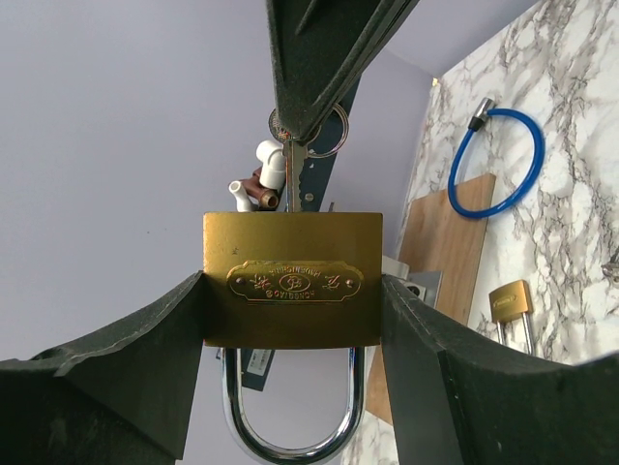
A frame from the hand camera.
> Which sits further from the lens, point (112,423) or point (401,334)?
point (401,334)
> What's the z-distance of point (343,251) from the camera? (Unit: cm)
14
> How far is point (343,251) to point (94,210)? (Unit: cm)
65
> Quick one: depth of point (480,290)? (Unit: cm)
57
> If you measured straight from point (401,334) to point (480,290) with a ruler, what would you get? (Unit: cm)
52
